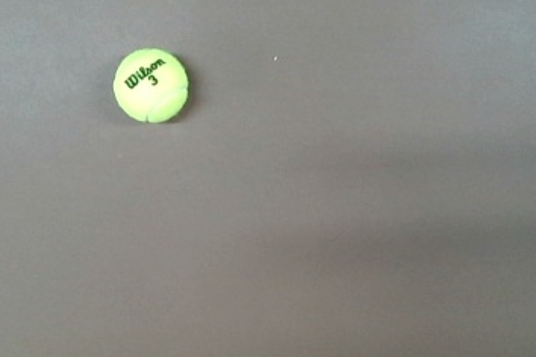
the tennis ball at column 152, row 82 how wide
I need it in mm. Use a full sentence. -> To grasp the tennis ball at column 152, row 82, the gripper must open about 66 mm.
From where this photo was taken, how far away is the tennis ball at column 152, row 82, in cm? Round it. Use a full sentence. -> The tennis ball at column 152, row 82 has a depth from the camera of 52 cm.
